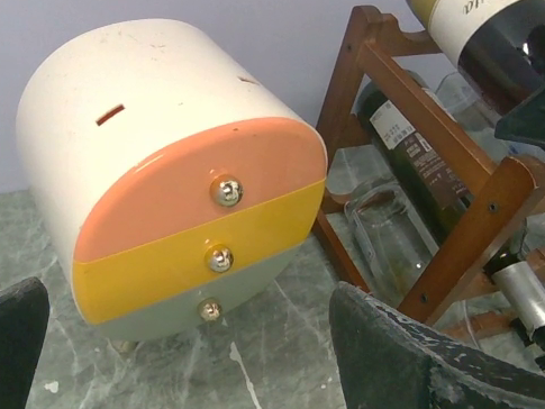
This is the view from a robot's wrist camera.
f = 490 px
Operator: Which side should I shove the wine rack at (520, 185) from, right or left, so it slides out of the frame across the closer side edge?
Robot: Left
Operator: A gripper heading camera-left to come level with the bottle at (503, 33) halts here. Which error is this, stopped short or overshot?
Robot: Overshot
Operator: Does moving the wine rack at (520, 185) to the image centre require decreasing its x-coordinate?
Robot: Yes
